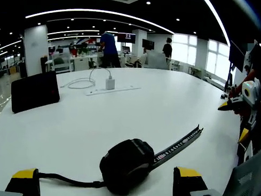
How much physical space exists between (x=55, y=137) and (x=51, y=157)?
0.066 m

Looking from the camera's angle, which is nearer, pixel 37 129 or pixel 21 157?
pixel 21 157

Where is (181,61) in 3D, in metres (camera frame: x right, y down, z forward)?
(2.889, -2.097, 5.652)

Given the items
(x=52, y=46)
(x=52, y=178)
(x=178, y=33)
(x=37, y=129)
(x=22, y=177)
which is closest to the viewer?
(x=22, y=177)

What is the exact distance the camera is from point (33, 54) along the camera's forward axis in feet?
11.768

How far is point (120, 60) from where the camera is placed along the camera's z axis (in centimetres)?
367.6

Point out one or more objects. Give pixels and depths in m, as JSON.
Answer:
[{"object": "strap", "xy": [67, 181], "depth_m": 0.128}, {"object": "case", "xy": [126, 166], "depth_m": 0.121}]

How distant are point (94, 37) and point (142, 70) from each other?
6140 mm

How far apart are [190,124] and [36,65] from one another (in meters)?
6.016

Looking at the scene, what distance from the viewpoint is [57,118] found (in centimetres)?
29.7

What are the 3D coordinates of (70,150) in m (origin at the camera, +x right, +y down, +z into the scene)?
(-0.128, 0.112, 0.203)

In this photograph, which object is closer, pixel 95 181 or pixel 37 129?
pixel 95 181

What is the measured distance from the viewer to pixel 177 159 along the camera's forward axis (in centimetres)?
21.7

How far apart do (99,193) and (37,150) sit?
176 millimetres

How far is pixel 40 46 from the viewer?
3.722m

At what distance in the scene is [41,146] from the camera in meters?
0.189

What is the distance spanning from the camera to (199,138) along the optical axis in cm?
28.8

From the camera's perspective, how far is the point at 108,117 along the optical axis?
1.109ft
